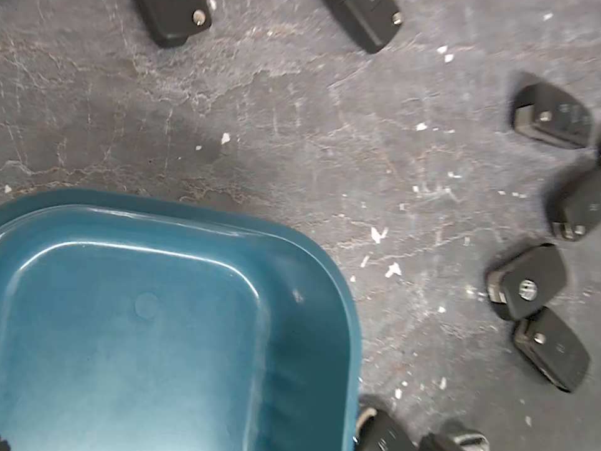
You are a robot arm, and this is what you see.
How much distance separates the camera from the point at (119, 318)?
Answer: 19.5 centimetres
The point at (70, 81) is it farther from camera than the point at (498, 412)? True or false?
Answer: false
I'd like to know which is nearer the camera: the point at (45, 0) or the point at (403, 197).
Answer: the point at (45, 0)
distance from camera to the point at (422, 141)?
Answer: 29.5 centimetres
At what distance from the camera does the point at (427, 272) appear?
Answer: 29.4 centimetres
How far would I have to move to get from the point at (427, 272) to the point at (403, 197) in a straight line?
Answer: 4.9 centimetres
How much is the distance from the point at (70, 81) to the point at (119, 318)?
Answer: 11.1 centimetres
